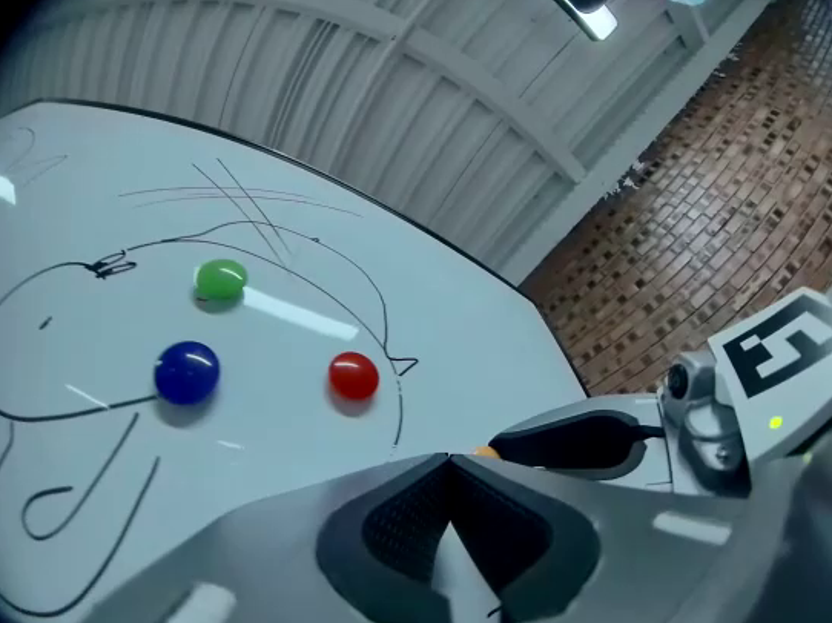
the red magnet at column 355, row 379 measured width (mm): 26
the red magnet at column 355, row 379 observed depth (mm): 117
